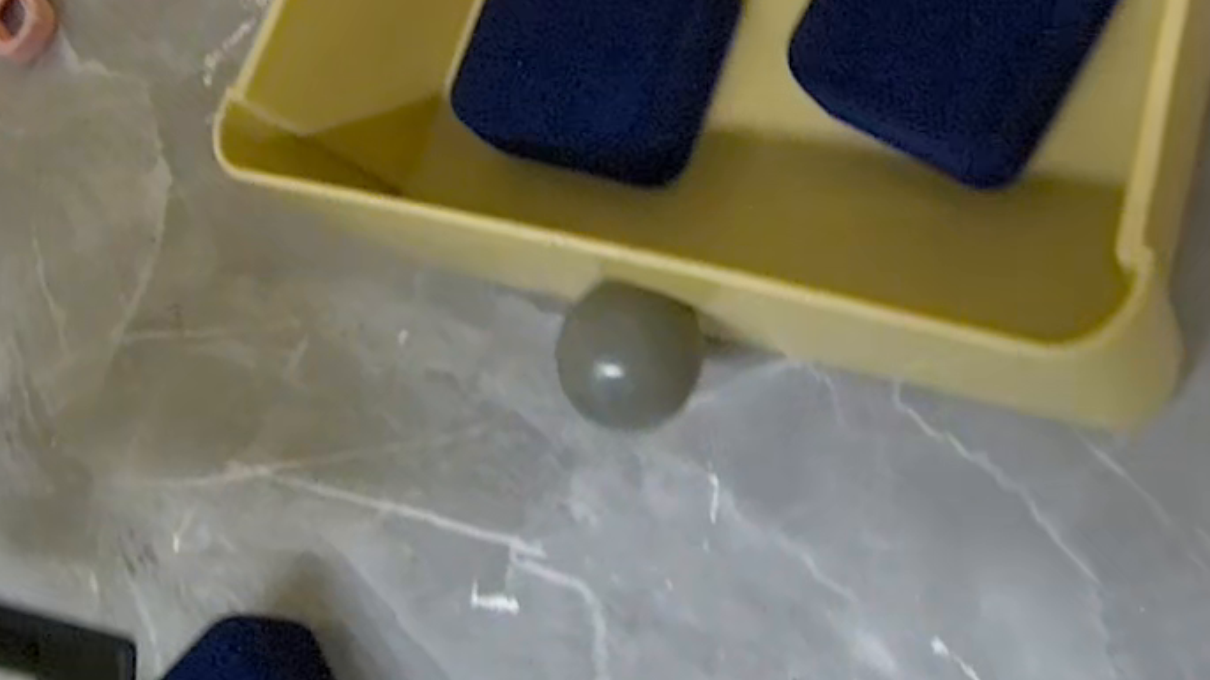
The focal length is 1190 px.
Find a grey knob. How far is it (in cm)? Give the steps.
Location: (622, 338)
Opposite edges: (558, 337), (694, 379)
Apparent size = sqrt((694 - 558)**2 + (379 - 337)**2) = 142 px
Physical size ~ 2.8 cm
Distance from the camera = focal length * physical size / apparent size = 1190 * 2.8 / 142 = 23.5 cm
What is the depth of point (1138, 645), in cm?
21.6
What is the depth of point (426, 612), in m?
0.273
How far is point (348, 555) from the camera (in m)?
0.286
